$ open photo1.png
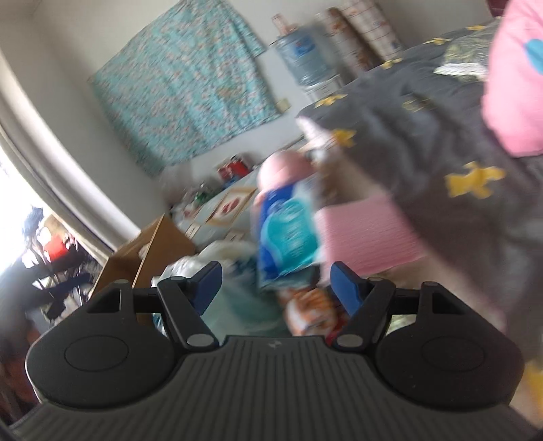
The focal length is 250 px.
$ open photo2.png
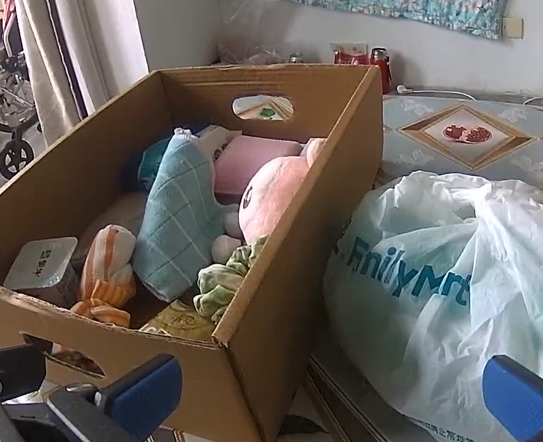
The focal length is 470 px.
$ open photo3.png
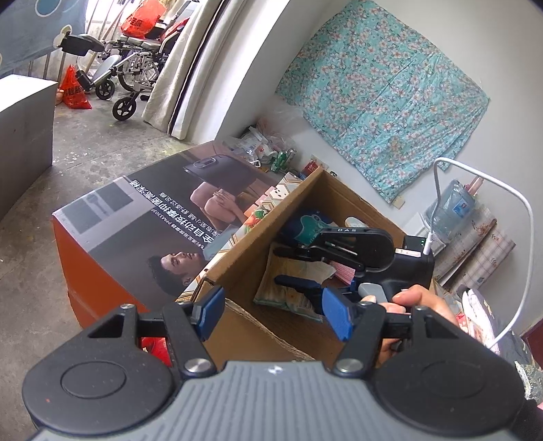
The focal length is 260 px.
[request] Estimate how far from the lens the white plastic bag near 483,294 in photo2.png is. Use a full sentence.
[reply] From where the picture was taken, the white plastic bag near 483,294 in photo2.png is about 241 mm away.
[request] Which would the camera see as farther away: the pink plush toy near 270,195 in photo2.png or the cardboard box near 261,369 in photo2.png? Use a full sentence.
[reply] Depth comparison of the pink plush toy near 270,195 in photo2.png and the cardboard box near 261,369 in photo2.png: the farther is the pink plush toy.
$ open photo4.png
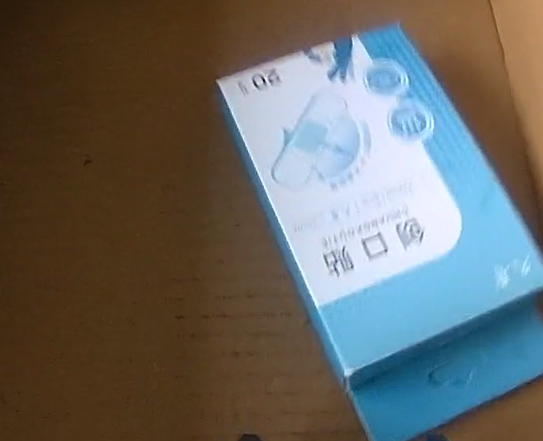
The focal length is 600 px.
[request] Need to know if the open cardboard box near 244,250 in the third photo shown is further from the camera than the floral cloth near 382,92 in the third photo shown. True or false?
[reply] False
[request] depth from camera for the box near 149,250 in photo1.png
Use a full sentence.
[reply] The box near 149,250 in photo1.png is at a depth of 468 mm.
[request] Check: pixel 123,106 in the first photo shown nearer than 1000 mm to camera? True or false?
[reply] False
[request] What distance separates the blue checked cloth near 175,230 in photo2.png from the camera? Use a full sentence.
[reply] The blue checked cloth near 175,230 in photo2.png sits 409 mm from the camera.
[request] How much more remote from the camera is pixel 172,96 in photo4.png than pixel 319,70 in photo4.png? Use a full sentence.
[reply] Behind pixel 319,70 in photo4.png, at a greater camera distance, sits pixel 172,96 in photo4.png, by 37 mm.
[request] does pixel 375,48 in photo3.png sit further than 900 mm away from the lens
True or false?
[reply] True
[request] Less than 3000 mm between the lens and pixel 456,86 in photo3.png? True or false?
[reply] True
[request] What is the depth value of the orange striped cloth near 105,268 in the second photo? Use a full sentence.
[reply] The range from the camera to the orange striped cloth near 105,268 in the second photo is 375 mm.
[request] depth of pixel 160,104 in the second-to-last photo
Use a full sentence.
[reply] The camera sees pixel 160,104 in the second-to-last photo at a depth of 1398 mm.
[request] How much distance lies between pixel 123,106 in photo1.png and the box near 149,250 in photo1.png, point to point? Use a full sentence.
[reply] Taking depth into account, pixel 123,106 in photo1.png and the box near 149,250 in photo1.png are 1766 mm apart.
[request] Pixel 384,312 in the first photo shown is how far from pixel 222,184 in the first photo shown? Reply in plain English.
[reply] Straight-line distance, pixel 222,184 in the first photo shown to pixel 384,312 in the first photo shown: 2093 mm.
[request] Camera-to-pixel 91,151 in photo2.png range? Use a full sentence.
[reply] Pixel 91,151 in photo2.png lies at roughly 489 mm from the camera.
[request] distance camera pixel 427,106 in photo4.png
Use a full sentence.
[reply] From where the picture was taken, pixel 427,106 in photo4.png is about 188 mm away.
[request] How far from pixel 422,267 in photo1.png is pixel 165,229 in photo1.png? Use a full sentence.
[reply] Pixel 165,229 in photo1.png and pixel 422,267 in photo1.png are 515 mm apart.
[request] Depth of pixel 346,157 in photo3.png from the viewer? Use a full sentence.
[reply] The camera depth at pixel 346,157 in photo3.png is 1806 mm.
